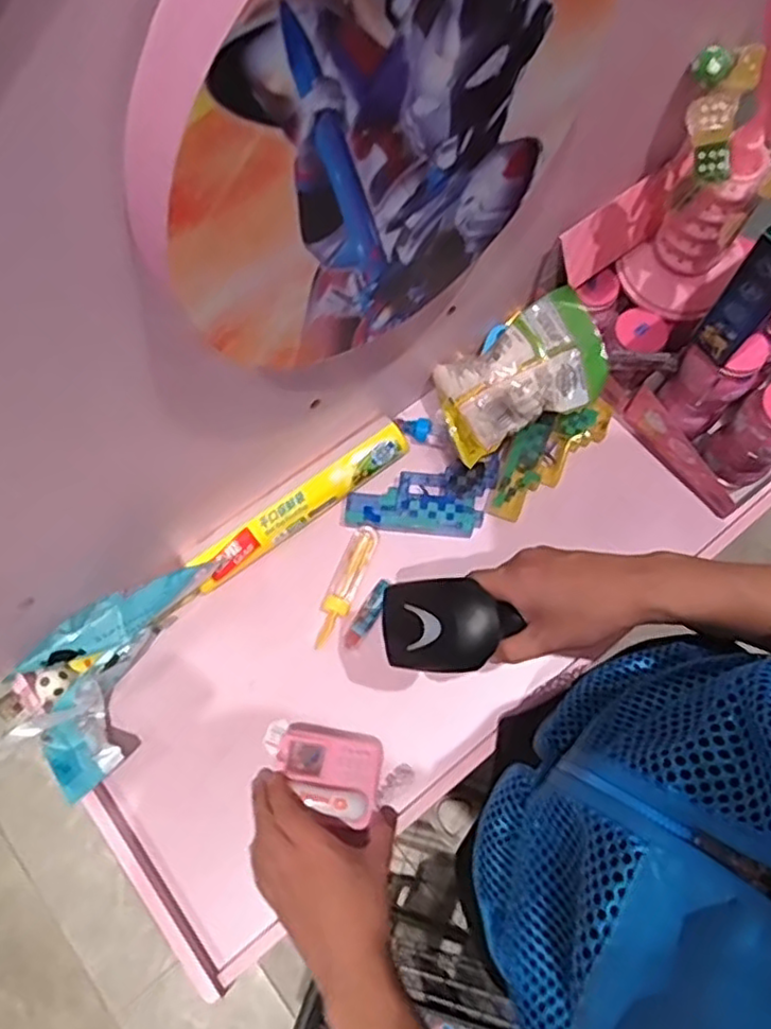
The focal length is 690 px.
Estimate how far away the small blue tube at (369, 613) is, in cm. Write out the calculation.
Edge pixels: (388, 582), (347, 648)
Physical span: about 7.7 cm
Span in pixels = sqrt((388 - 347)^2 + (648 - 582)^2) = 78 px
Distance from the camera = focal length * physical span / span in pixels = 690 * 7.7 / 78 = 68.1 cm
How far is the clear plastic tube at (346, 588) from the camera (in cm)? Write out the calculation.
Edge pixels: (368, 527), (318, 649)
Physical span: about 13.3 cm
Span in pixels = sqrt((368 - 318)^2 + (649 - 527)^2) = 132 px
Distance from the camera = focal length * physical span / span in pixels = 690 * 13.3 / 132 = 69.5 cm
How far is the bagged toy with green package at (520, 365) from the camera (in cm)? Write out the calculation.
Edge pixels: (443, 418), (601, 336)
Physical span: about 18.3 cm
Span in pixels = sqrt((601 - 443)^2 + (418 - 336)^2) = 178 px
Distance from the camera = focal length * physical span / span in pixels = 690 * 18.3 / 178 = 70.9 cm
